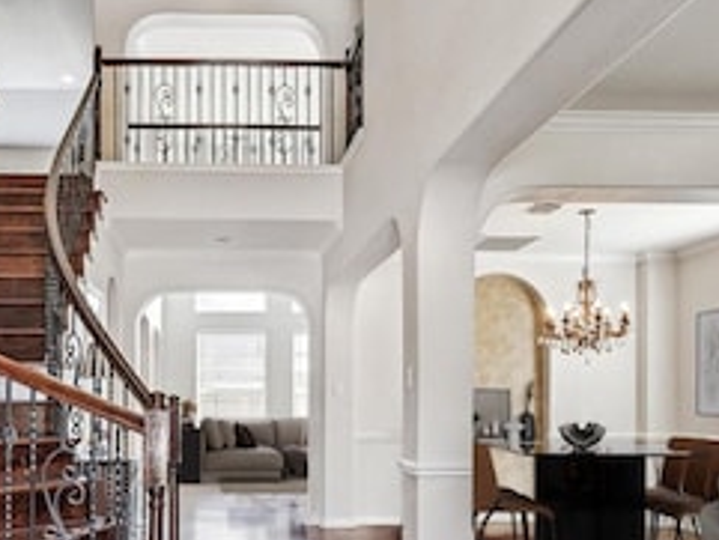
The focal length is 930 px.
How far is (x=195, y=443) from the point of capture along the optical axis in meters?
13.0

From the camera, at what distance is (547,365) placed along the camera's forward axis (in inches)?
448

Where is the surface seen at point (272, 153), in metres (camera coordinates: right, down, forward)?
(-0.85, -1.05, 8.94)

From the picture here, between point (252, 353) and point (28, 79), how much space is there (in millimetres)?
5368

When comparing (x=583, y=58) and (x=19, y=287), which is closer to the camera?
(x=583, y=58)

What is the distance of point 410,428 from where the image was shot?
512 cm

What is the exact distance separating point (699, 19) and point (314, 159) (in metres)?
4.84

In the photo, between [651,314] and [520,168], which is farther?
[651,314]

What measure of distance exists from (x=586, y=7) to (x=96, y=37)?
6.72m

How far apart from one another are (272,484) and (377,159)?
7.37 meters

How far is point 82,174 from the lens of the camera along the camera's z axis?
670 centimetres

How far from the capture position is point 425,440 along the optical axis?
486 cm

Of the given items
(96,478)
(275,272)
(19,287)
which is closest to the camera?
(96,478)

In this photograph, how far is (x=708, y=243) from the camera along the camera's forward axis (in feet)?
34.4

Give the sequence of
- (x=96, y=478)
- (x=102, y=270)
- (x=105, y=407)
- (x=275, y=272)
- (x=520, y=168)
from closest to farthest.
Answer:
(x=105, y=407)
(x=96, y=478)
(x=520, y=168)
(x=102, y=270)
(x=275, y=272)

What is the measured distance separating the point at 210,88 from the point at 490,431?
15.7 feet

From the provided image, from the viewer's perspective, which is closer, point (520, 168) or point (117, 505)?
point (117, 505)

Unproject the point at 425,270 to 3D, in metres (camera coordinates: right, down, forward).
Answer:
(0.32, 0.02, 4.94)

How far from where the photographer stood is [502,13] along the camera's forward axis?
3.58m

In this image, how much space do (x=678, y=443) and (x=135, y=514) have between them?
5607 mm

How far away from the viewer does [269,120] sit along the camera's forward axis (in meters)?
9.40

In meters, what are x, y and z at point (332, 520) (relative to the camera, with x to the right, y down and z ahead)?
(-0.27, 2.41, 8.73)

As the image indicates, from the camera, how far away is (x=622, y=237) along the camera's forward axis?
406 inches
